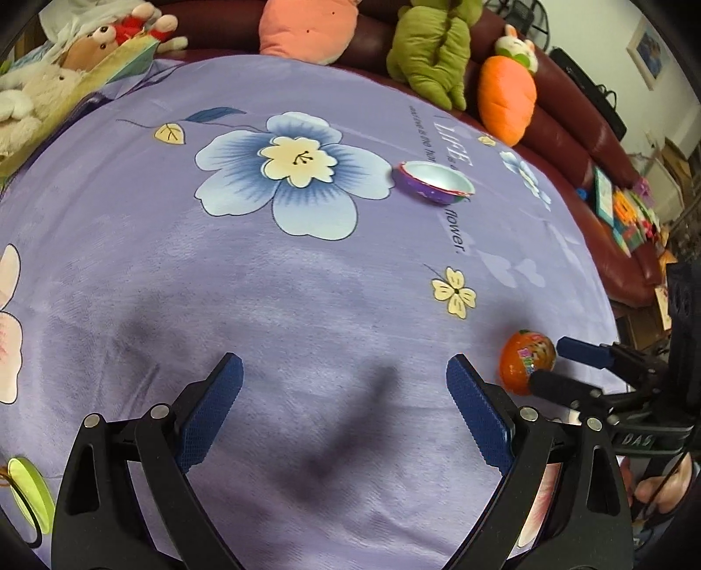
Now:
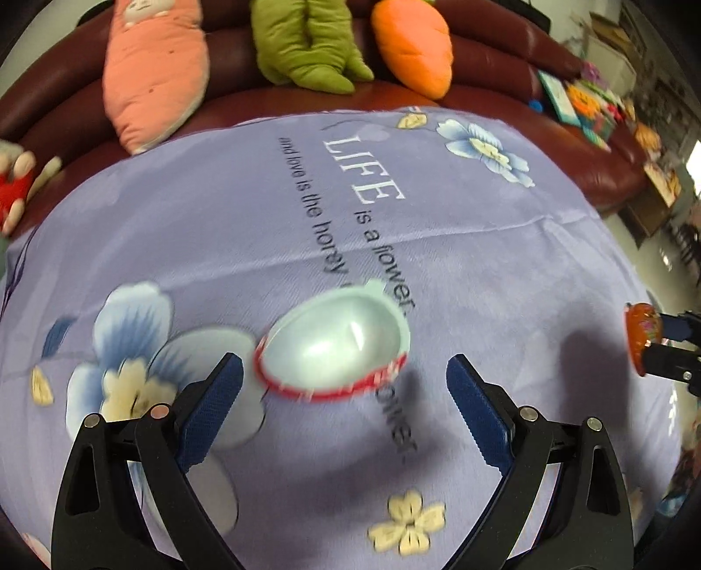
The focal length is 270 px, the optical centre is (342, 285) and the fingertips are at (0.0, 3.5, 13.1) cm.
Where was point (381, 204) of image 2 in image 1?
[460, 161]
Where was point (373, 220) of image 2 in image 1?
[455, 164]
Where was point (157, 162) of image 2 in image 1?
[323, 74]
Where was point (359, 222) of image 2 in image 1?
[449, 160]
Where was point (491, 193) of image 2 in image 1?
[521, 193]
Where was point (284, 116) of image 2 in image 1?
[412, 97]
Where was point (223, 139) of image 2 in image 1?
[375, 88]
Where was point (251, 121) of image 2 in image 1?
[392, 88]
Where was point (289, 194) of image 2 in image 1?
[414, 131]
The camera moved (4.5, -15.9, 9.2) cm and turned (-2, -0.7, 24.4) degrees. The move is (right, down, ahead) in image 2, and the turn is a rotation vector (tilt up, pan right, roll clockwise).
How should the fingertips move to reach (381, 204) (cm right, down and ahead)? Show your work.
Match in image 1: (460, 161)
Lens distortion: too large to triangulate
Depth ≈ 20.0 cm
Right of the camera ≈ 3.0 cm
Down from the camera ≈ -6.3 cm
Offset = (right, down, depth) - fingertips = (3.0, -6.3, 20.0) - (0.0, 3.5, 13.1) = (3.0, -9.8, 6.9) cm
Would closing now pinch that exact spot? no
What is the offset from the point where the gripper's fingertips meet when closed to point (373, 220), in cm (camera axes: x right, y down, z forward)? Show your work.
Match in image 1: (455, 164)
Lens distortion: too large to triangulate
Depth ≈ 19.0 cm
Right of the camera = (x - centre x) · depth / focal length = (373 - 342) · 19.0 / 270 = 2.2 cm
Down from the camera = (y - centre y) · depth / focal length = (220 - 285) · 19.0 / 270 = -4.6 cm
Offset = (right, down, depth) - fingertips = (2.2, -4.6, 19.0) - (0.0, 3.5, 13.1) = (2.2, -8.1, 5.9) cm
Would closing now pinch that exact spot? no
